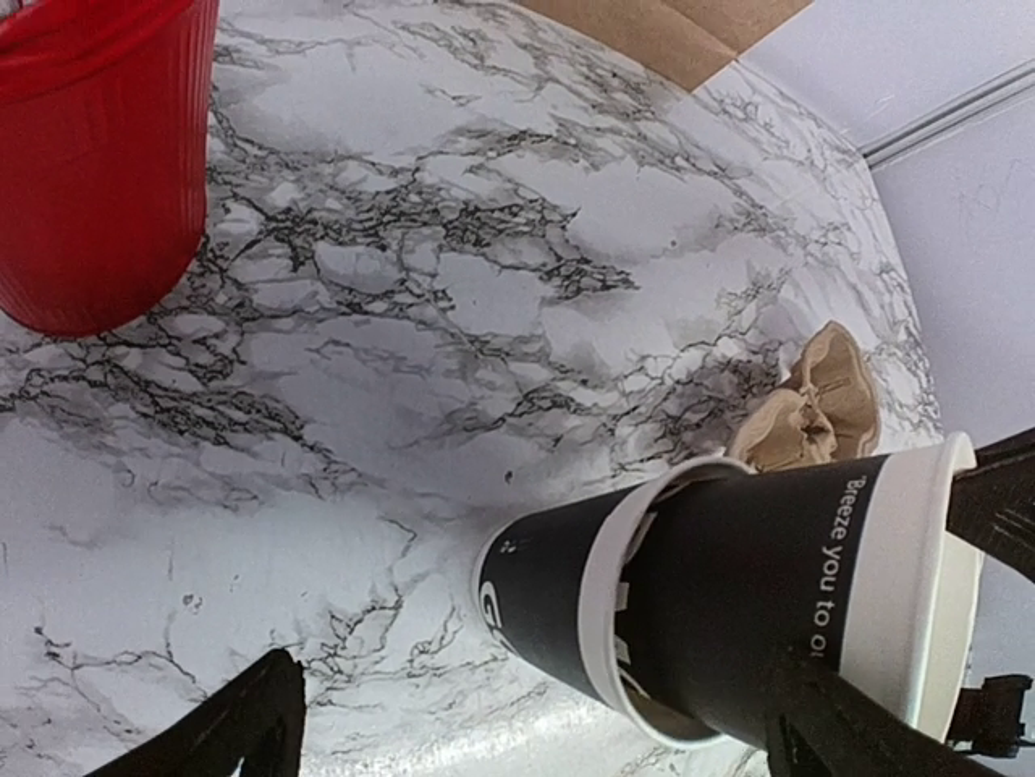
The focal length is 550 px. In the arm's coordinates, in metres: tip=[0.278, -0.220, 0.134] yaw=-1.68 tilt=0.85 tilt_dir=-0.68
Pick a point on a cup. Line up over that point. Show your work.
Cup: pixel (832, 562)
Going straight down, the gripper lands at: (364, 607)
Offset right in the image ≈ 0.043 m
Offset up in the image ≈ 0.020 m
Image right, in the arm's axes = (cos(yaw), sin(yaw)) = (cos(-1.68), sin(-1.68)) = (-0.109, -0.994)
Image up, in the arm's axes = (-sin(yaw), cos(yaw)) = (0.994, -0.109)
Move = offset right * image right + offset up * image up = 0.043 * (-0.109, -0.994) + 0.020 * (0.994, -0.109) = (0.015, -0.045) m
Target = tip + move = (0.278, -0.220) + (0.015, -0.045) = (0.293, -0.265) m
Distance to move = sqrt(0.015^2 + (-0.045)^2) = 0.047 m
Lined up to begin with (within 0.02 m)? 0.047 >= 0.02, so no
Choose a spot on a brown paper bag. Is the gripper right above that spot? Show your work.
Brown paper bag: pixel (684, 39)
Going straight down, the gripper lands at: (364, 607)
Offset right in the image ≈ 0.198 m
Offset up in the image ≈ 0.392 m
Image right, in the arm's axes = (cos(yaw), sin(yaw)) = (cos(-1.68), sin(-1.68)) = (-0.109, -0.994)
Image up, in the arm's axes = (-sin(yaw), cos(yaw)) = (0.994, -0.109)
Move = offset right * image right + offset up * image up = 0.198 * (-0.109, -0.994) + 0.392 * (0.994, -0.109) = (0.368, -0.240) m
Target = tip + move = (0.278, -0.220) + (0.368, -0.240) = (0.646, -0.460) m
Distance to move = sqrt(0.368^2 + (-0.240)^2) = 0.439 m
Lined up (within 0.02 m)? 0.439 >= 0.02, so no
